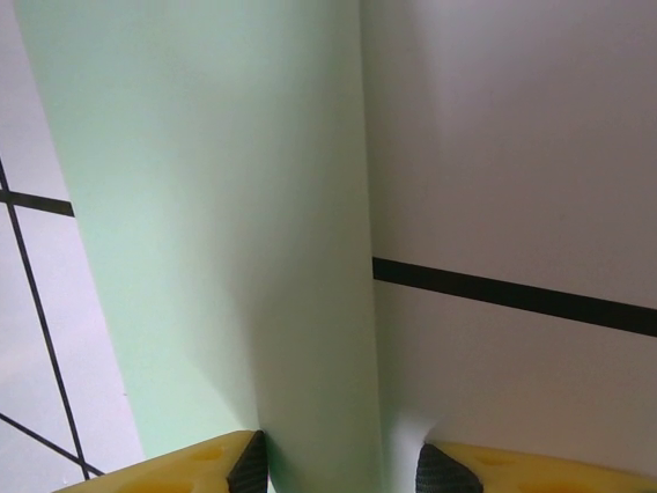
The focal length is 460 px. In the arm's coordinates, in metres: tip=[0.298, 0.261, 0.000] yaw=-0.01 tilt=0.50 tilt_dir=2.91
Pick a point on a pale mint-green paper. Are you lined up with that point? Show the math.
Pale mint-green paper: pixel (205, 118)
Spot straight below the gripper: (355, 451)
Gap right in the picture: about -0.019 m
Gap up in the picture: about 0.065 m
Picture right, in the arm's axes = (cos(yaw), sin(yaw)) = (cos(-0.01), sin(-0.01)) = (1.000, -0.010)
Picture up, in the arm's axes = (-sin(yaw), cos(yaw)) = (0.010, 1.000)
Move = gap right * picture right + gap up * picture up = -0.019 * (1.000, -0.010) + 0.065 * (0.010, 1.000) = (-0.018, 0.065) m
New position = tip + move = (0.298, 0.261) + (-0.018, 0.065) = (0.280, 0.326) m
Length of the move = sqrt((-0.018)^2 + 0.065^2) = 0.067 m
Lined up (within 0.02 m)? 0.067 >= 0.02, so no
